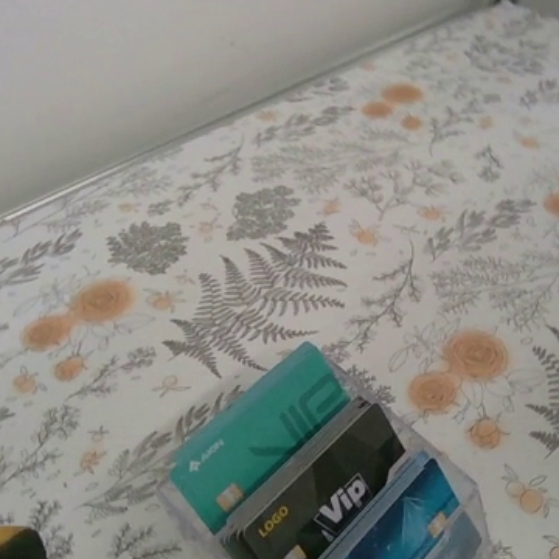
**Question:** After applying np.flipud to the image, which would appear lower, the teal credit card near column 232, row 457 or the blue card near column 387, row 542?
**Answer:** the teal credit card

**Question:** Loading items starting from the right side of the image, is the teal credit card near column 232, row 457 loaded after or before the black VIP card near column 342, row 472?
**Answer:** after

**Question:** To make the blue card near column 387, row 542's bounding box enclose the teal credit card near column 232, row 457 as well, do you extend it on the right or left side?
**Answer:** left

